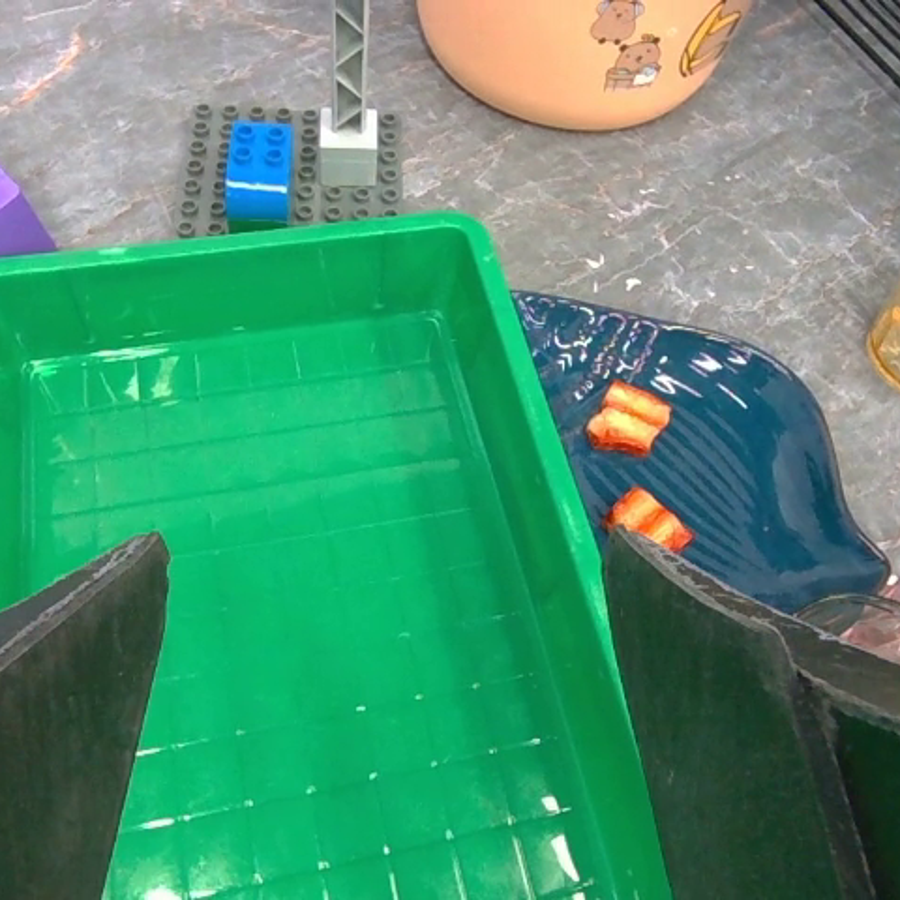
<question>What distance is the green tray at 209,254 from the camera at? A rough figure will do.</question>
<answer>37 cm</answer>
<question>How much do the fingers need to go left or right to get in line with the green tray at 209,254? A rough figure will do.</question>
<answer>8 cm to the left</answer>
